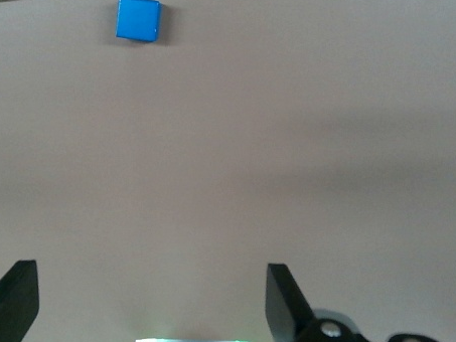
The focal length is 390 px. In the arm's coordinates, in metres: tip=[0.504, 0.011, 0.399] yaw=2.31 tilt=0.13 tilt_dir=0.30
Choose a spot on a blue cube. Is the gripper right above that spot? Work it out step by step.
Blue cube: at (137, 18)
Where the gripper would land: (187, 106)
Gap right in the picture ≈ -0.060 m
Gap up in the picture ≈ 0.120 m
Picture right, in the arm's axes = (cos(yaw), sin(yaw)) = (cos(2.31), sin(2.31)) = (-0.674, 0.739)
Picture up, in the arm's axes = (-sin(yaw), cos(yaw)) = (-0.739, -0.674)
Move = gap right × picture right + gap up × picture up = -0.060 × (-0.674, 0.739) + 0.120 × (-0.739, -0.674) = (-0.048, -0.125) m
Target = tip + move = (0.504, 0.011) + (-0.048, -0.125) = (0.456, -0.114) m
Length of the move = √((-0.048)² + (-0.125)²) = 0.134 m
Lined up (within 0.02 m)? 0.134 ≥ 0.02, so no
